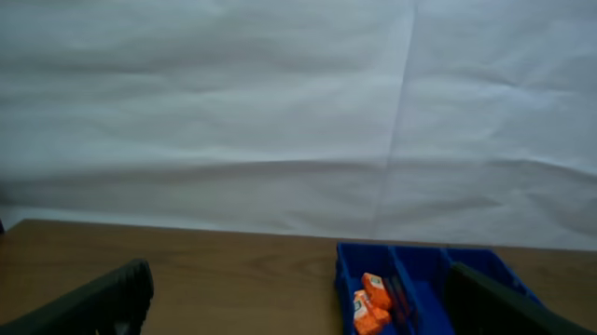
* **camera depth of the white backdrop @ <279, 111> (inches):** 22.7
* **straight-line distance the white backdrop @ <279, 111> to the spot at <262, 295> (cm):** 33.8
